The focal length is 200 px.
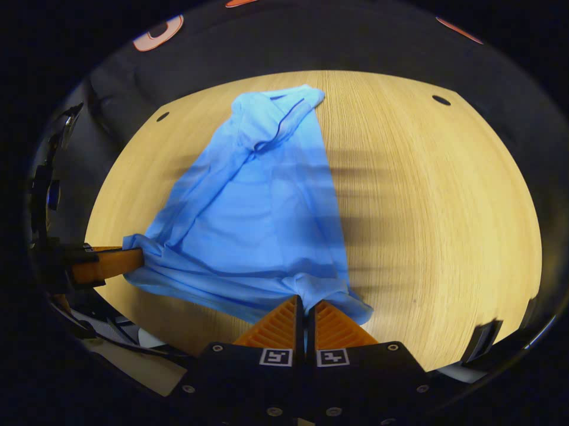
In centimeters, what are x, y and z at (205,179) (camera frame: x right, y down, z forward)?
(-10.4, -5.0, 23.3)

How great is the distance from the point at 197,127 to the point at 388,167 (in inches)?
15.41

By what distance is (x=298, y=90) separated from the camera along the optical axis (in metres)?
0.326

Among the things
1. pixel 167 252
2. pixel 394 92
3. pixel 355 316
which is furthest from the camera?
pixel 394 92

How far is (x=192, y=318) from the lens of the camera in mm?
178

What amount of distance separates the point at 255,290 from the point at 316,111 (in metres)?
0.325

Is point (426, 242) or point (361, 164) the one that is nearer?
point (426, 242)

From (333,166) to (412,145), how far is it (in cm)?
13.6

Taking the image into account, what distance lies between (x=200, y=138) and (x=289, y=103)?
0.188 metres

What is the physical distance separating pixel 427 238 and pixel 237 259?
8.24 inches

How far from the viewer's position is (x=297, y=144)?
24.7 centimetres

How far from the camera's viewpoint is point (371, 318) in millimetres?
142

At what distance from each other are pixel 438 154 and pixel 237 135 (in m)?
0.307

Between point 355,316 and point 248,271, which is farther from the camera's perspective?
point 248,271

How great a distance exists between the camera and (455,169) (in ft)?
0.608

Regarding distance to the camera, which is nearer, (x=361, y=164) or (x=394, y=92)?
(x=361, y=164)

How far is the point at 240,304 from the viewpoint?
0.168 m

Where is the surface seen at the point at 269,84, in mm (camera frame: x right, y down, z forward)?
(-51, -384, 393)

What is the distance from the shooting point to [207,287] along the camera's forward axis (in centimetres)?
17.6

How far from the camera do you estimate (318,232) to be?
185 millimetres

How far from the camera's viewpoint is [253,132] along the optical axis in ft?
0.815

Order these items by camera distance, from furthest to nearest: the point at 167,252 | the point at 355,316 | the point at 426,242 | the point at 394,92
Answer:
the point at 394,92
the point at 167,252
the point at 426,242
the point at 355,316

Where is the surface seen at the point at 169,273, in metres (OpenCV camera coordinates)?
(-0.142, 0.081, 0.189)
